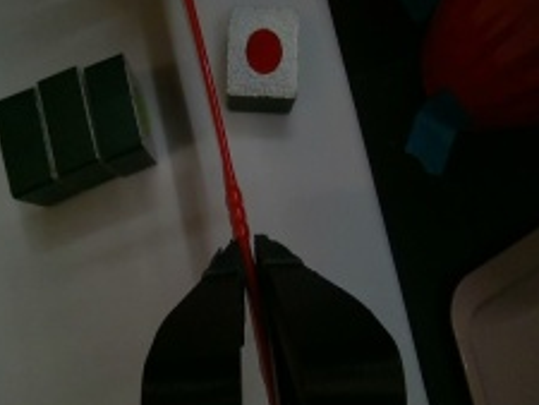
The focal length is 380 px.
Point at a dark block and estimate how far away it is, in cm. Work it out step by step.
Position in the image: (113, 99)
Edges: (91, 122), (141, 111)
Span in pixels = √((141 − 91)² + (122 − 111)²) = 51 px
Physical span ≈ 2.1 cm
Distance = focal length × physical span / span in pixels = 380 × 2.1 / 51 = 15.6 cm
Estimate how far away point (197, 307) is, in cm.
9.1
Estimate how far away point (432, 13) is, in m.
0.198
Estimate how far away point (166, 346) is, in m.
0.078
